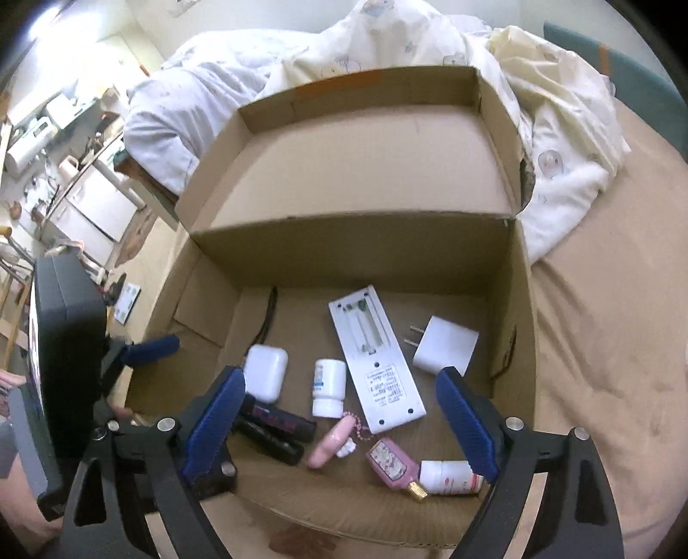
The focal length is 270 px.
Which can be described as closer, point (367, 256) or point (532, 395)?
point (532, 395)

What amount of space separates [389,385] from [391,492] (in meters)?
0.085

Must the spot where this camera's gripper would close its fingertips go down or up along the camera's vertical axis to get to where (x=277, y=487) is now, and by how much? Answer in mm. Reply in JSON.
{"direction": "down", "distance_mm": 84}

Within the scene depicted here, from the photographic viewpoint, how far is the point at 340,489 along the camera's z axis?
0.152 meters

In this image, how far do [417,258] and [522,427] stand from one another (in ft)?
0.497

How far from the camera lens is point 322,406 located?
0.644 feet

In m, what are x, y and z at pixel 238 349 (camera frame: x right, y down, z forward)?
(-0.113, 0.057, 0.271)

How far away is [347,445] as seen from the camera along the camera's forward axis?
17.8 cm

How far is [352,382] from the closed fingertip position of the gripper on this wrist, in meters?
0.097

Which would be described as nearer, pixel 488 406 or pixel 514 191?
pixel 488 406

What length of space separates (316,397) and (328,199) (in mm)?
154

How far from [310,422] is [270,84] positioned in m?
0.476

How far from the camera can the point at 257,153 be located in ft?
0.846

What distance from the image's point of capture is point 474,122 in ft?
0.605

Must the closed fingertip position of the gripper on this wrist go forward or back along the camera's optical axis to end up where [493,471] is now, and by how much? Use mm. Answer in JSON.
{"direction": "back", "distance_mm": 76}

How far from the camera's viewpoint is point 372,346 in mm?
211

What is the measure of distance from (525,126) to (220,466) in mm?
446

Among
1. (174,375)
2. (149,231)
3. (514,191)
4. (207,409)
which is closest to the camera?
(207,409)

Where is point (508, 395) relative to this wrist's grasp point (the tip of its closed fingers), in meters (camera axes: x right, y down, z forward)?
(0.100, 0.023, 0.001)

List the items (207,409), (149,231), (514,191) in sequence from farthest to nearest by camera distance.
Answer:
(149,231) → (514,191) → (207,409)

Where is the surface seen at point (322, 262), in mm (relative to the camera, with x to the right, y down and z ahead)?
(-17, -31, 229)

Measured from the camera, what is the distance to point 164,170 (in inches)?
15.37

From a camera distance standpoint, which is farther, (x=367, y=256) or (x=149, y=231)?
(x=149, y=231)

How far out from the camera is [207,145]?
46.1 cm

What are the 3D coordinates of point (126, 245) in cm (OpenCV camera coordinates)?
(-196.6, -47.8, 178.6)

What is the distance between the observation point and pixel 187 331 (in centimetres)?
23.2

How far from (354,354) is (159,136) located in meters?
0.540
